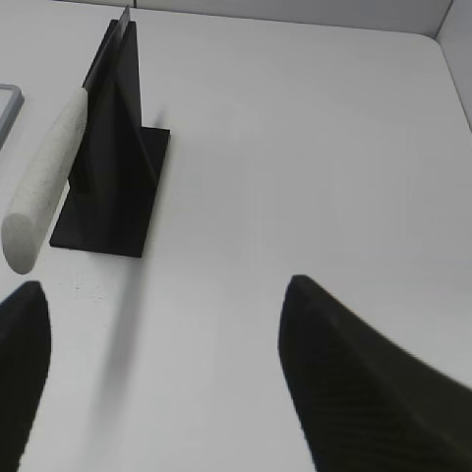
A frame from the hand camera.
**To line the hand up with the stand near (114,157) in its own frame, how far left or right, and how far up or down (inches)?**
left by 1.5 and down by 1.6

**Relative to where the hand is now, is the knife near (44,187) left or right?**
left

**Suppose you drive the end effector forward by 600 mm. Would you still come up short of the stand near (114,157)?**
No.

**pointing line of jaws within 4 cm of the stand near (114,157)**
No.

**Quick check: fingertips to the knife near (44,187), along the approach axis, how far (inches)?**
5.2

